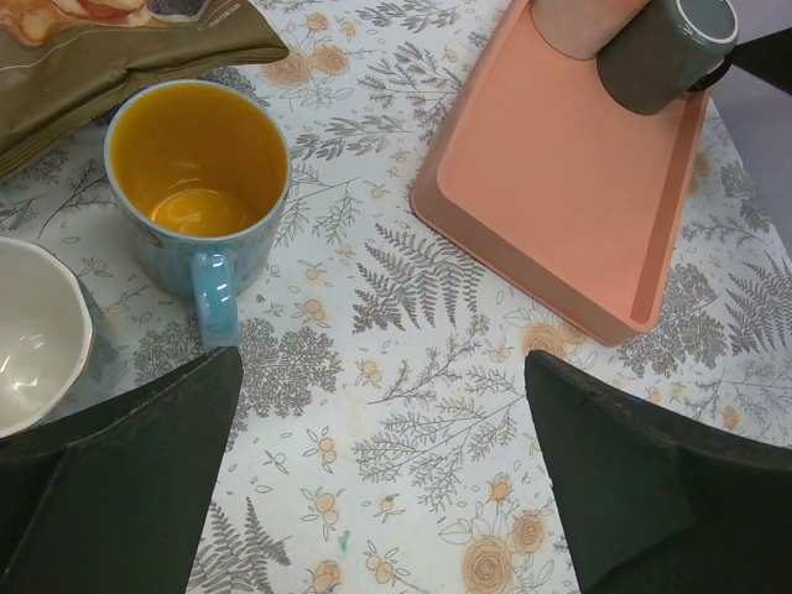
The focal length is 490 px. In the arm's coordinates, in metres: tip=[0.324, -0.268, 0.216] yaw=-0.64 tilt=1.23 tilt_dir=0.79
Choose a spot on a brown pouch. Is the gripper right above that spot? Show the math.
Brown pouch: pixel (76, 56)
Going straight down, the gripper lands at: (279, 414)
Gap right in the image ≈ -0.134 m
Gap up in the image ≈ 0.170 m
Image right, in the arm's axes = (cos(yaw), sin(yaw)) = (cos(-0.64), sin(-0.64)) = (0.802, -0.597)
Image up, in the arm's axes = (-sin(yaw), cos(yaw)) = (0.597, 0.802)
Move = gap right × image right + gap up × image up = -0.134 × (0.802, -0.597) + 0.170 × (0.597, 0.802) = (-0.006, 0.216) m
Target = tip + move = (0.324, -0.268) + (-0.006, 0.216) = (0.318, -0.052) m
Length of the move = √((-0.006)² + 0.216²) = 0.216 m
Lined up (within 0.02 m)? 0.216 ≥ 0.02, so no
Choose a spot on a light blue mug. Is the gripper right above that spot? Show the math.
Light blue mug: pixel (196, 157)
Going straight down, the gripper lands at: (279, 414)
Gap right in the image ≈ -0.071 m
Gap up in the image ≈ 0.140 m
Image right, in the arm's axes = (cos(yaw), sin(yaw)) = (cos(-0.64), sin(-0.64)) = (0.802, -0.597)
Image up, in the arm's axes = (-sin(yaw), cos(yaw)) = (0.597, 0.802)
Move = gap right × image right + gap up × image up = -0.071 × (0.802, -0.597) + 0.140 × (0.597, 0.802) = (0.027, 0.155) m
Target = tip + move = (0.324, -0.268) + (0.027, 0.155) = (0.351, -0.113) m
Length of the move = √(0.027² + 0.155²) = 0.157 m
Lined up (within 0.02 m)? 0.157 ≥ 0.02, so no
